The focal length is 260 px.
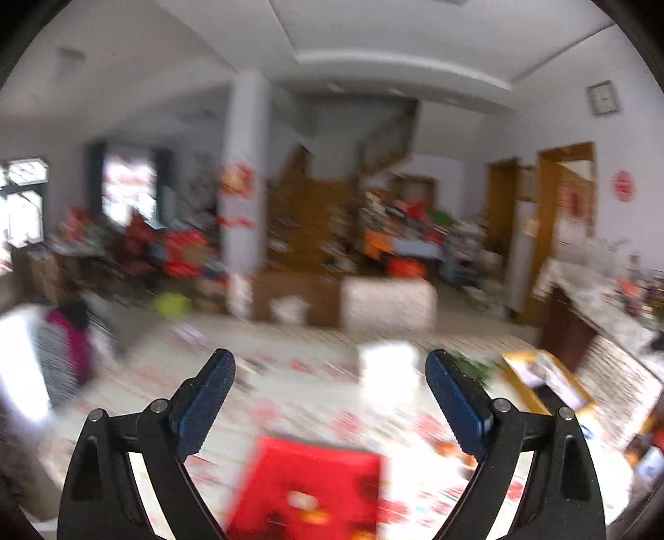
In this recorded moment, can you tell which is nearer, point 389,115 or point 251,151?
point 251,151

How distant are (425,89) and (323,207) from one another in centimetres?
245.1

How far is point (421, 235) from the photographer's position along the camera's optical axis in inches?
115.79

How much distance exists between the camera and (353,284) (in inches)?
42.68

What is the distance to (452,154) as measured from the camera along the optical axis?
13.196 ft

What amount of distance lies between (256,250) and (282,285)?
1.880m

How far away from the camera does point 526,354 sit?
0.650 metres

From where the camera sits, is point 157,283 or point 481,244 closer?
point 157,283

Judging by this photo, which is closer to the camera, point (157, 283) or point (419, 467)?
point (419, 467)

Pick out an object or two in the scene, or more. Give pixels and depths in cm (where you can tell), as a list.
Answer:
- red box (311,486): 33.6 cm
- clock (602,98)
- white pillar (245,166): 238.9 cm
- yellow-edged box (548,382)

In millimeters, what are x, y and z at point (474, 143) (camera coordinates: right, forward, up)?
(2611, 3636, 2484)

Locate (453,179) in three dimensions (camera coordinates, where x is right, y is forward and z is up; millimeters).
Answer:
(2361, 4251, 1939)

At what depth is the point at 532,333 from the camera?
220.5 centimetres

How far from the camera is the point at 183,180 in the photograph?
451.0cm

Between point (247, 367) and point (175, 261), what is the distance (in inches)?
94.23

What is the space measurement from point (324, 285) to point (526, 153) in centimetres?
313.5

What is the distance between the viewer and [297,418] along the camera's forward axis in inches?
19.92

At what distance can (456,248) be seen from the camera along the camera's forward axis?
12.344 ft
